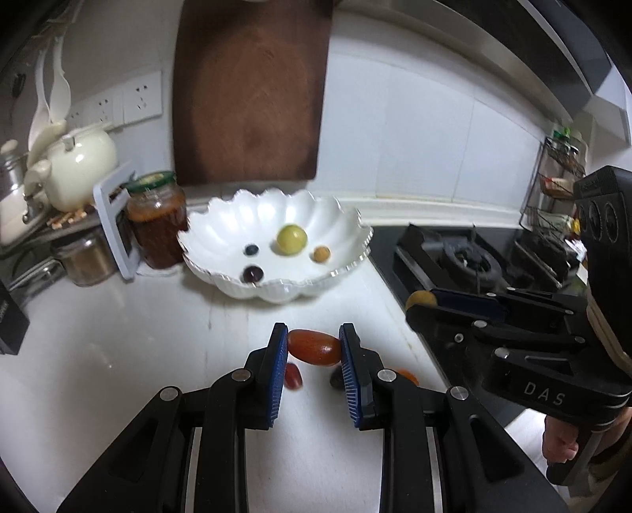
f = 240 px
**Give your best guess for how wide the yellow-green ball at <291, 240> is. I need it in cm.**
5.0 cm

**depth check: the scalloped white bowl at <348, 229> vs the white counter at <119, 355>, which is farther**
the scalloped white bowl

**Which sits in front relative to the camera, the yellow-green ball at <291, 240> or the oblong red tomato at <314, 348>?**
the oblong red tomato

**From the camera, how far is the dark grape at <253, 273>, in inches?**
12.5 in

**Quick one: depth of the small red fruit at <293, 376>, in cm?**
22.0 cm

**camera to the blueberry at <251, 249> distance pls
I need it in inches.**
14.7 in

